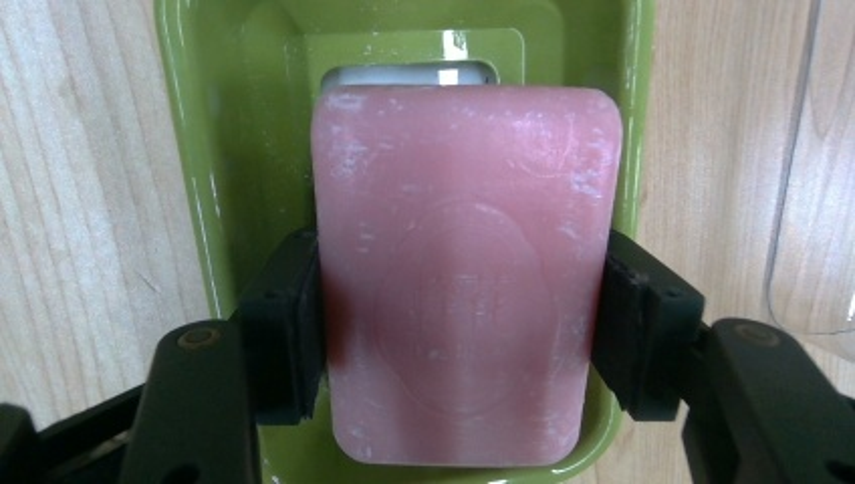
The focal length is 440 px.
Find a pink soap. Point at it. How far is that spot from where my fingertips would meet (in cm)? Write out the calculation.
Where the fingertips would meet: pixel (461, 267), depth ≈ 11.2 cm
Pink soap: pixel (466, 172), depth ≈ 6.6 cm
Ahead = object depth - fingertip depth = 6.6 - 11.2 = -4.6 cm
Right of the fingertips ≈ -0.3 cm
Down from the fingertips ≈ -1.7 cm
Distance = √(ahead² + right² + down²) = √((-4.6)² + (-0.3)² + (-1.7)²) = 4.9 cm
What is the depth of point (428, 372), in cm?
7.8
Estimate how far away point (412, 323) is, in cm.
7.4
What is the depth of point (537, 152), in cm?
6.5
